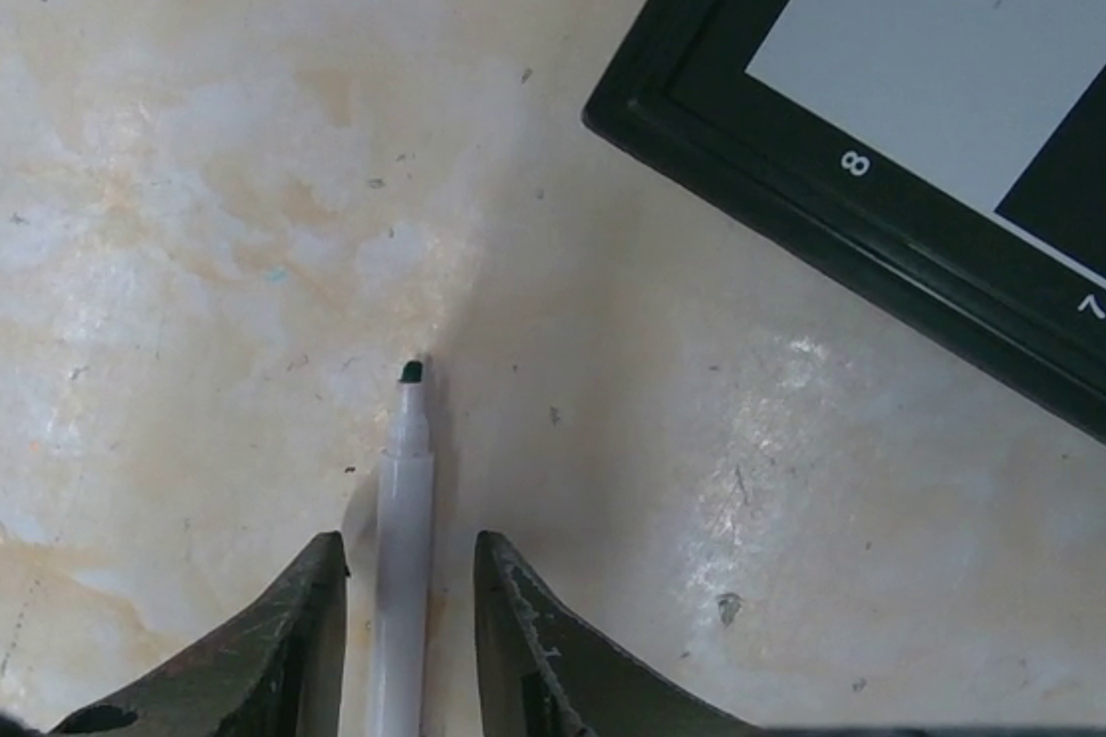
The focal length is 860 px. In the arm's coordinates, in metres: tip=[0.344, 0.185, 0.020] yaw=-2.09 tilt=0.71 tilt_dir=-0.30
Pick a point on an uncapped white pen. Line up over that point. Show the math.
Uncapped white pen: at (400, 644)
Spot straight below the gripper: (415, 542)
Offset right in the image ~ -0.002 m
Offset up in the image ~ -0.020 m
Image right, in the arm's axes = (cos(yaw), sin(yaw)) = (cos(-2.09), sin(-2.09)) = (-0.496, -0.868)
Image up, in the arm's axes = (-sin(yaw), cos(yaw)) = (0.868, -0.496)
Move = offset right * image right + offset up * image up = -0.002 * (-0.496, -0.868) + (-0.020) * (0.868, -0.496) = (-0.016, 0.012) m
Target = tip + move = (0.344, 0.185) + (-0.016, 0.012) = (0.328, 0.197) m
Distance to move = sqrt((-0.016)**2 + 0.012**2) = 0.02000 m
Lined up before moving (within 0.02 m)? 0.02000 >= 0.02, so no
